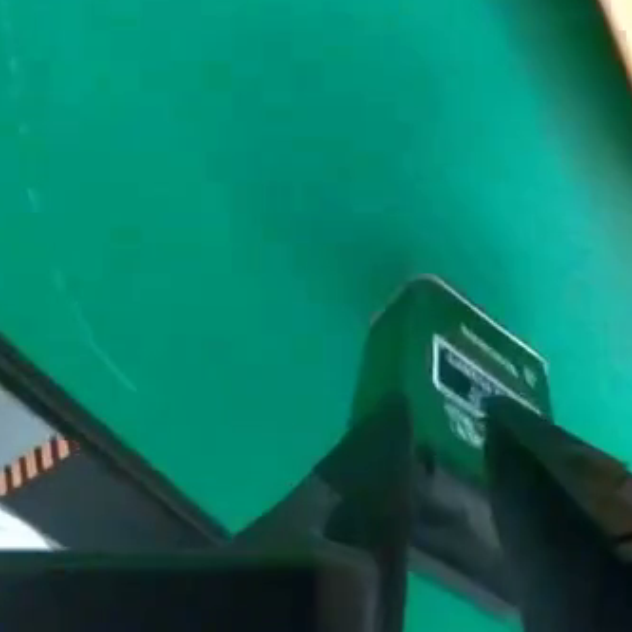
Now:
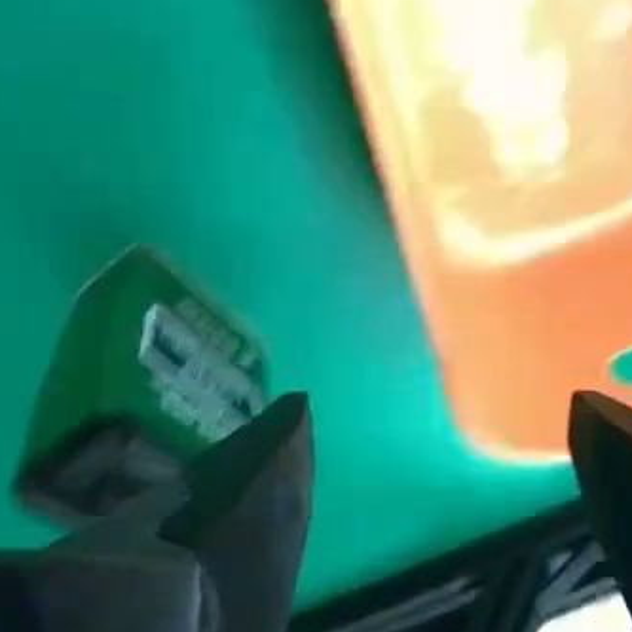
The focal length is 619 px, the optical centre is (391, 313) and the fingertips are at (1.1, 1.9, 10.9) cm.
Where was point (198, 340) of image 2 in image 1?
[482, 362]
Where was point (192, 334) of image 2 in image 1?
[477, 357]
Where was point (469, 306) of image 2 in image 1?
out of view
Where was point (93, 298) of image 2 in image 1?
[385, 329]
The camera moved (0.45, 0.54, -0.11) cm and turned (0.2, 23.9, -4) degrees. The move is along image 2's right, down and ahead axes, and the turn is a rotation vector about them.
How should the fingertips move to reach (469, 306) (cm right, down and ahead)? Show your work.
Match in image 1: out of view, so can't triangulate
Depth by eye ≈ 20.3 cm
Right of the camera = (x - centre x) * depth / focal length = (469 - 391) * 20.3 / 619 = 2.6 cm
Down from the camera = (y - centre y) * depth / focal length = (306 - 313) * 20.3 / 619 = -0.2 cm
Offset = (right, down, depth) - fingertips = (2.6, -0.2, 20.3) - (1.1, 1.9, 10.9) = (1.5, -2.1, 9.4) cm
Between the fingers? no
